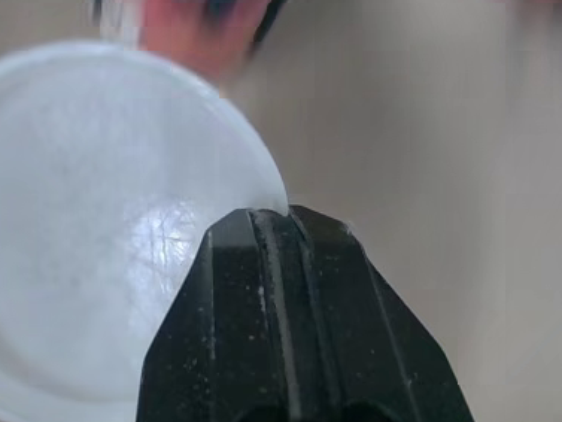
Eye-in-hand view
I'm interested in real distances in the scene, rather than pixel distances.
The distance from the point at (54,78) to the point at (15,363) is 5 centimetres.
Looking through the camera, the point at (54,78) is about 10 centimetres away.
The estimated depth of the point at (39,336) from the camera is 11 centimetres.
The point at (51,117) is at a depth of 10 centimetres.
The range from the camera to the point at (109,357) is 11 centimetres.
